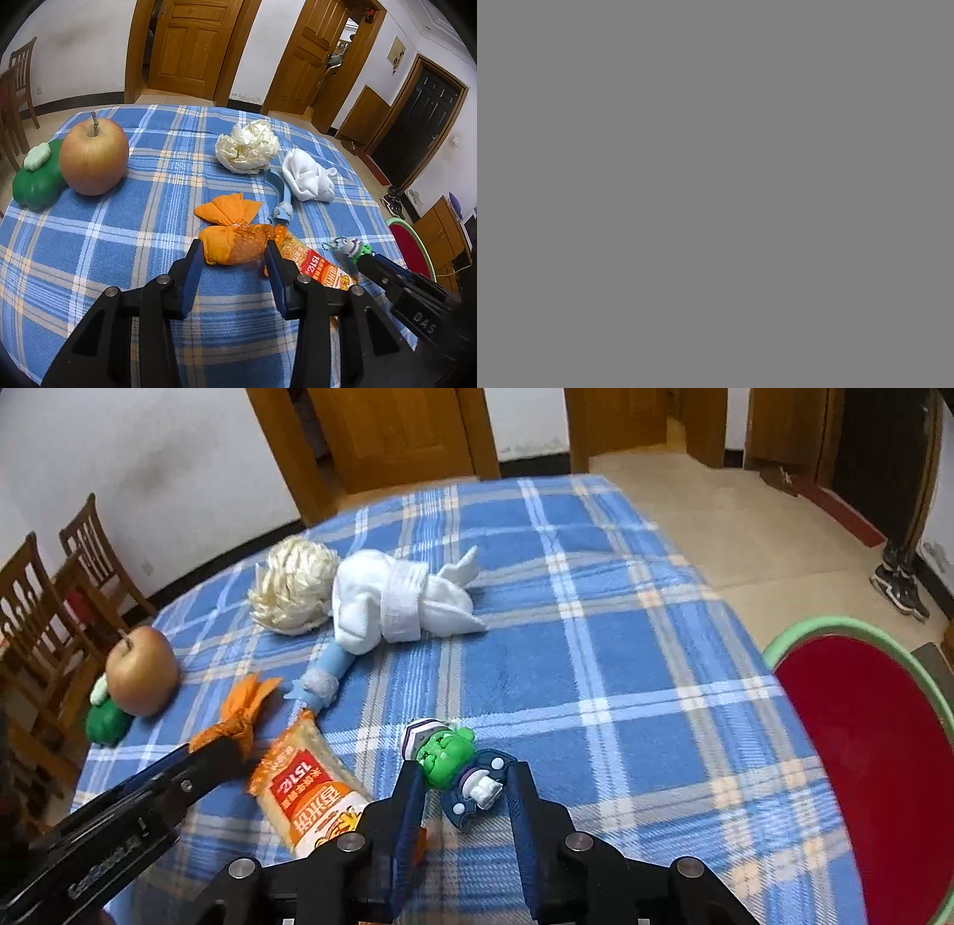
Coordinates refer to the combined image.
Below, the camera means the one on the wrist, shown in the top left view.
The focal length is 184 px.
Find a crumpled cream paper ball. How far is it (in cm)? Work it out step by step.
Pixel: (246, 146)
Edge pixels: (221, 164), (273, 132)
Size in the image = √((273 − 221)² + (164 − 132)²) = 61 px
Actual size ≈ 6.4 cm
Depth = focal length × actual size ÷ size in the image = 184 × 6.4 ÷ 61 = 19.3 cm
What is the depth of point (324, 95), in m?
1.92
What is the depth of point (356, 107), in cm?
173.6
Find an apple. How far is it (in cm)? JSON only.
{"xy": [94, 157], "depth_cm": 10.3}
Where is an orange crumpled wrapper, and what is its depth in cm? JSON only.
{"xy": [231, 236], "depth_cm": 12.6}
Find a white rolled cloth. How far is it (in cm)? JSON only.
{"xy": [307, 176], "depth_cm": 17.4}
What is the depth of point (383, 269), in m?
0.11
